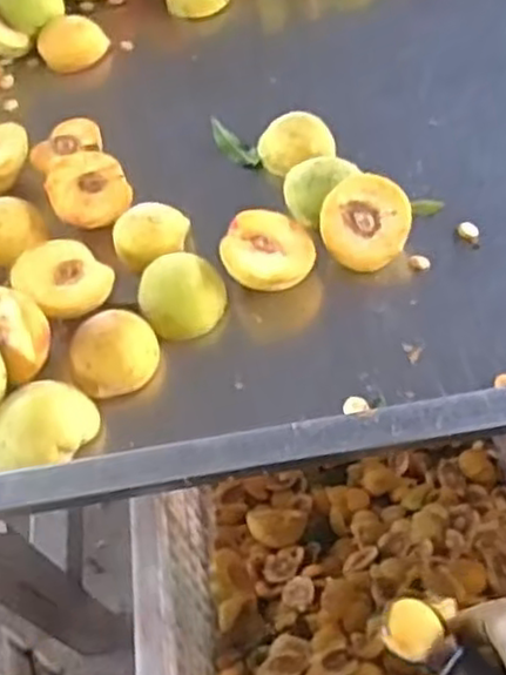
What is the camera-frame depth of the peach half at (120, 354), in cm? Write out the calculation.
Opposite edges: (68, 354), (161, 354)
Actual size across the line of sight ≈ 6.1 cm
Apparent size = 161 − 68 = 93 px
Focal length ≈ 810 px
Distance from the camera = focal length × actual size / apparent size = 810 × 6.1 / 93 = 53.1 cm
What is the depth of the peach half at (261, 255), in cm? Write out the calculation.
Opposite edges: (218, 252), (316, 252)
Actual size across the line of sight ≈ 6.7 cm
Apparent size = 316 − 218 = 98 px
Distance from the camera = focal length × actual size / apparent size = 810 × 6.7 / 98 = 55.4 cm
